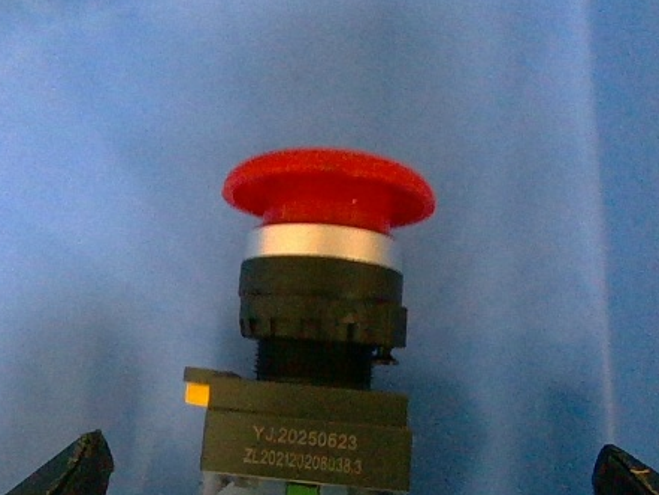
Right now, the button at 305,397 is 15 millimetres from the gripper tips.
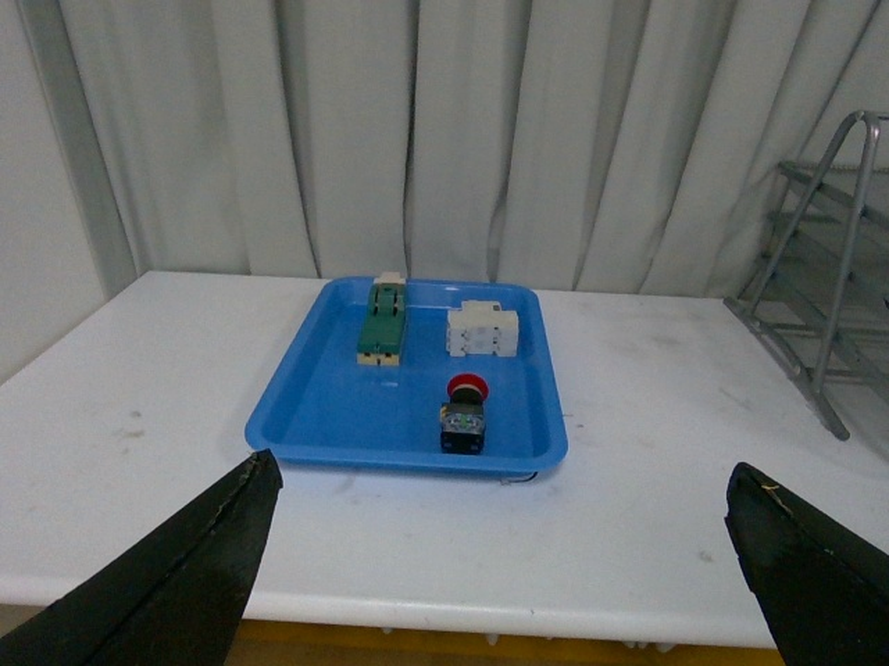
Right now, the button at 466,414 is 368 millimetres from the gripper tips.
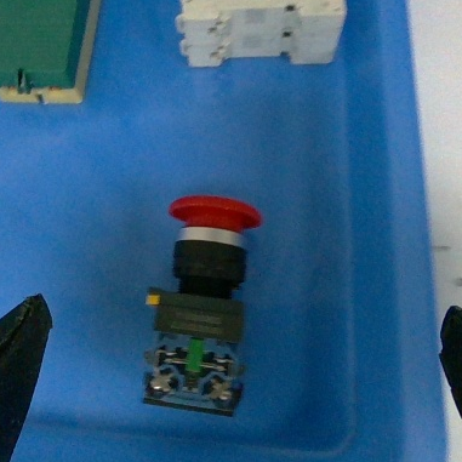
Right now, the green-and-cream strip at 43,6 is 193 millimetres from the gripper tips.
